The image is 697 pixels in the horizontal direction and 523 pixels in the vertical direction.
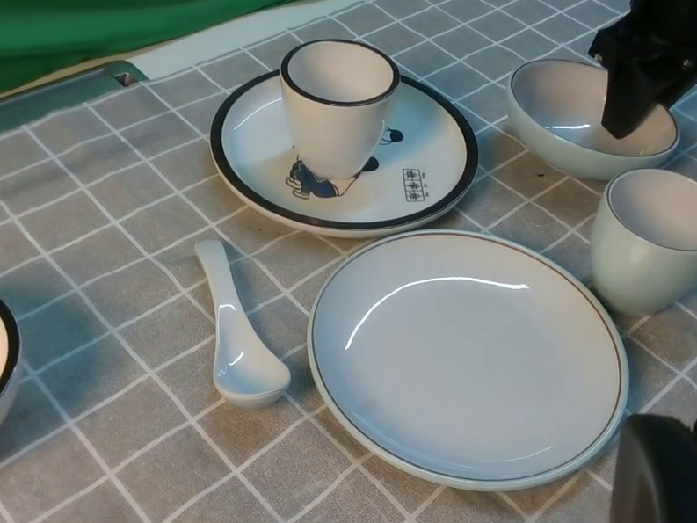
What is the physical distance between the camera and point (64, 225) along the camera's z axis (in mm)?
513

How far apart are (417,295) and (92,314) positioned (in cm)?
19.2

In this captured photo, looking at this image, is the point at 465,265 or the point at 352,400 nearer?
the point at 352,400

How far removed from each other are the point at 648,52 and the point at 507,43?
220 mm

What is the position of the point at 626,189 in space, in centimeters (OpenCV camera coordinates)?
(17.0, -4.4, 48.1)

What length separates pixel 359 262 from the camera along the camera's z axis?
49.0 centimetres

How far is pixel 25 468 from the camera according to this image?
39.8cm

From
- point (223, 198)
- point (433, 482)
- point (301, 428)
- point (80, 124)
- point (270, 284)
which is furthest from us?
point (80, 124)

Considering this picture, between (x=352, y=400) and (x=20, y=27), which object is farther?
(x=20, y=27)

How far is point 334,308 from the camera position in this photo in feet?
1.53

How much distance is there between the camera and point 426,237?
505 mm

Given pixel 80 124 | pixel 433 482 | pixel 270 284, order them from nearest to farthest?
pixel 433 482
pixel 270 284
pixel 80 124

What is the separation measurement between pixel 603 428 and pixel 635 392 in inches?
1.98

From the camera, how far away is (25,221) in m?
0.51

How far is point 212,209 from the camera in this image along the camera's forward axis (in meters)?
0.53

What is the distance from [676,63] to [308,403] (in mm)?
325

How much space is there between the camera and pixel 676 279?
0.45 meters

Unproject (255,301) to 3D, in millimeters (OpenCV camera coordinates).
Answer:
(-56, 24, 483)

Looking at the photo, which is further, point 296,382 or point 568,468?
point 296,382

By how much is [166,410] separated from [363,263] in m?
0.15

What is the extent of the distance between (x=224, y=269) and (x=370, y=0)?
0.37m

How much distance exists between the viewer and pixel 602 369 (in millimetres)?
451

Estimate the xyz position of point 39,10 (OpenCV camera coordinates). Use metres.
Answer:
(-0.224, -0.182, 0.590)
